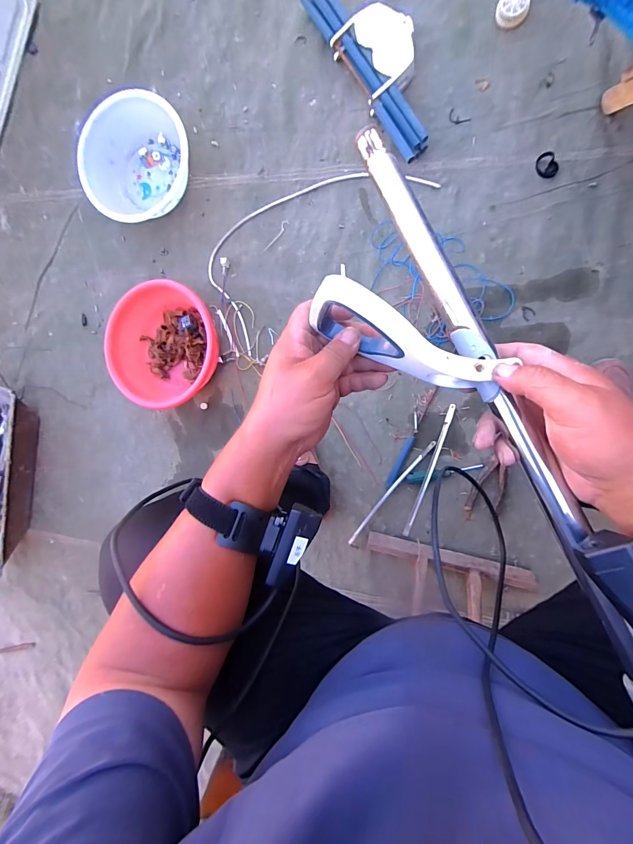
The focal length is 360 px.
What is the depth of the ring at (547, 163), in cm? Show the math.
Edge pixels: (547, 151), (547, 179)
True span ~ 5.0 cm
Span in the image = 179 - 151 = 28 px
Distance from the camera = focal length * true span / span in the image = 360 * 5.0 / 28 = 64.3 cm
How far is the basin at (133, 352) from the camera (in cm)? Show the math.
Edge pixels: (161, 278), (161, 410)
True span ~ 28.5 cm
Span in the image = 410 - 278 = 132 px
Distance from the camera = focal length * true span / span in the image = 360 * 28.5 / 132 = 77.7 cm
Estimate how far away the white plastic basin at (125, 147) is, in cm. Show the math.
Edge pixels: (132, 88), (132, 223)
True span ~ 28.9 cm
Span in the image = 223 - 88 = 135 px
Distance from the camera = focal length * true span / span in the image = 360 * 28.9 / 135 = 77.1 cm
